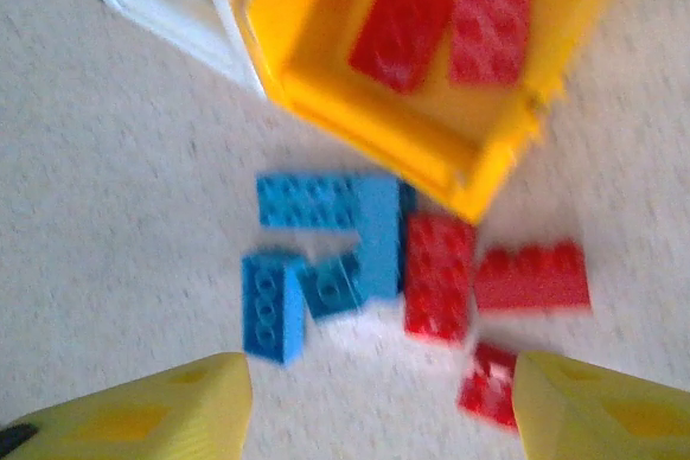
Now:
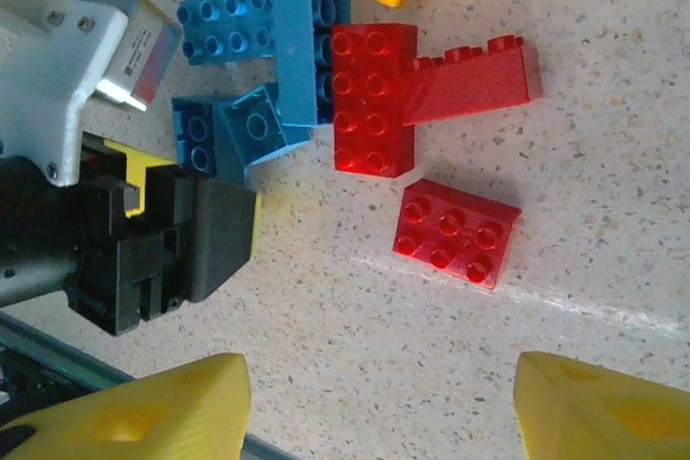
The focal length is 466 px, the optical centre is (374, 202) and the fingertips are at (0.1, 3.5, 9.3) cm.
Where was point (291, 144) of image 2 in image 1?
[361, 308]
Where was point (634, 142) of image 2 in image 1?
[665, 329]
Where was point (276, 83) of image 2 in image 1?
[355, 261]
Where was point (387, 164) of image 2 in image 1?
[452, 332]
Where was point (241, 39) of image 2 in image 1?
[318, 215]
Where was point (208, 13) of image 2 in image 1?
[286, 189]
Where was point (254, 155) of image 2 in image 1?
[323, 314]
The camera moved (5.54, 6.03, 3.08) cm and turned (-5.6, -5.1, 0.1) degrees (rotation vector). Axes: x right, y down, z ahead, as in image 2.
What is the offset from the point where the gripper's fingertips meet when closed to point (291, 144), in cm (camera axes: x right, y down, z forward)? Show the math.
Same point in image 1: (361, 308)
Lens distortion: small
With the camera's turn undone = (361, 308) rotated by (5.6, 5.1, -0.1) degrees = (403, 261)
Shift in y = 261 − 144 = 117 px
Pixels from centre = 261 − 202 = 59 px
Depth = (focal length × move down − pixels from centre × move ahead) / shift = (466 × 6.03 − 59 × 3.08) / 117 = (2809.98 − 181.72) / 117 = 2628.26 / 117 = 22.5 cm
Right of the camera = (x − centre x) × depth / focal length = (291 − 374) × 22.5 / 466 = -4.0 cm
Down from the camera = (y − centre y) × depth / focal length = (144 − 202) × 22.5 / 466 = -2.8 cm
From the fingertips = (right, down, depth) − fingertips = (-4.0, -2.8, 22.5) − (0.1, 3.5, 9.3) = (-4.1, -6.3, 13.2) cm
Between the fingers? no
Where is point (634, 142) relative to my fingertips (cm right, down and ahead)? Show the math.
Same point in image 1: (665, 329)
Lens distortion: small
With the camera's turn undone = (665, 329) rotated by (5.6, 5.1, -0.1) degrees = (719, 287)
Shift in y = 287 − 142 = 145 px
Pixels from centre = 287 − 202 = 85 px
Depth = (focal length × move down − pixels from centre × move ahead) / shift = (466 × 6.03 − 85 × 3.08) / 145 = (2809.98 − 261.8) / 145 = 2548.18 / 145 = 17.6 cm
Right of the camera ≈ 10.0 cm
Down from the camera ≈ -2.3 cm
From the fingertips = (right, down, depth) − fingertips = (10.0, -2.3, 17.6) − (0.1, 3.5, 9.3) = (9.9, -5.8, 8.3) cm
Between the fingers? no
